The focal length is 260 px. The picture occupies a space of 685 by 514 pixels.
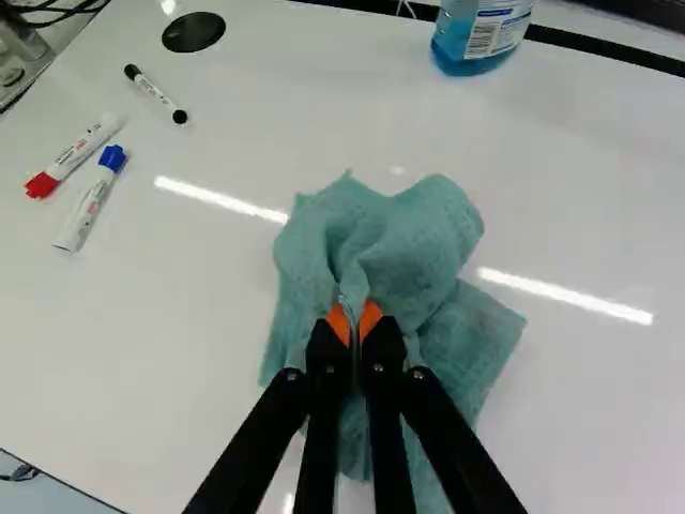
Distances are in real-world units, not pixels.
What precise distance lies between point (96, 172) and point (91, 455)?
0.868 feet

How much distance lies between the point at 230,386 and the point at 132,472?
0.310 feet

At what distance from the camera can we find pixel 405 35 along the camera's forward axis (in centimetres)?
33.7

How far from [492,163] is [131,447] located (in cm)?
41.6

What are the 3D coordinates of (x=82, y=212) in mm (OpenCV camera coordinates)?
(-270, -54, 250)

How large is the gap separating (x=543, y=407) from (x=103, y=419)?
0.352m

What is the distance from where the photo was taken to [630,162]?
0.268 meters

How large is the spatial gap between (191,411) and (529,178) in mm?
380

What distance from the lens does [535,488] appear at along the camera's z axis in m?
0.180

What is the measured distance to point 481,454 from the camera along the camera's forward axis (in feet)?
0.293

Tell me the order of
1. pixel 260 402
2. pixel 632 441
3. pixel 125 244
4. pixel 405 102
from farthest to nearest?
pixel 405 102
pixel 125 244
pixel 632 441
pixel 260 402

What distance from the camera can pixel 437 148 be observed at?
278 mm

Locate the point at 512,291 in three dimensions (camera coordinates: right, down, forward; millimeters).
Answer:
(142, 22, 226)

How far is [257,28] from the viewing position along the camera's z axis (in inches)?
13.72

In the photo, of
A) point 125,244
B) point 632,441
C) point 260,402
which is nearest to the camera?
point 260,402

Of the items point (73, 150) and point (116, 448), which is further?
point (73, 150)

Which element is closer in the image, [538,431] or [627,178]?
[538,431]

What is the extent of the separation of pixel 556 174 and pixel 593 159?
5.1 cm

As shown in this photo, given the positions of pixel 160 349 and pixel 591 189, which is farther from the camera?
pixel 591 189

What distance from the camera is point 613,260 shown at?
23.3cm

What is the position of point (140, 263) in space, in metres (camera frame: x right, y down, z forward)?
(-0.202, -0.003, 0.242)

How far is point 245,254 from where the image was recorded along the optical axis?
243mm

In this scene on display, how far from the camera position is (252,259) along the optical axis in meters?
0.241
